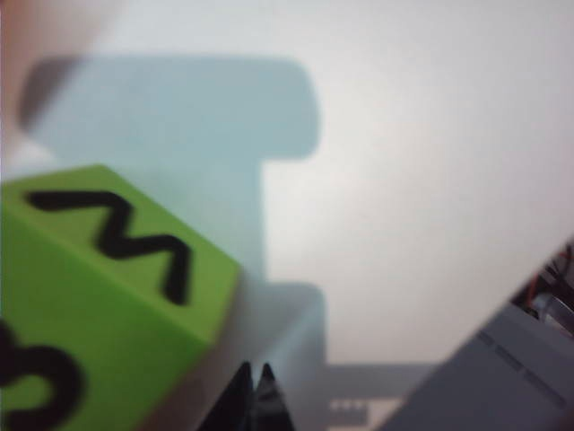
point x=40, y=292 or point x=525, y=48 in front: Point x=40, y=292
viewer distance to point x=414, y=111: 5 inches
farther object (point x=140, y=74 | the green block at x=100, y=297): Point x=140, y=74
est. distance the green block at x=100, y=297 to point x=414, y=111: 4 inches
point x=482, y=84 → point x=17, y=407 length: 5 inches
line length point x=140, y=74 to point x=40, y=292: 3 inches
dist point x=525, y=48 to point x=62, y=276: 5 inches
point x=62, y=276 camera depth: 3 inches
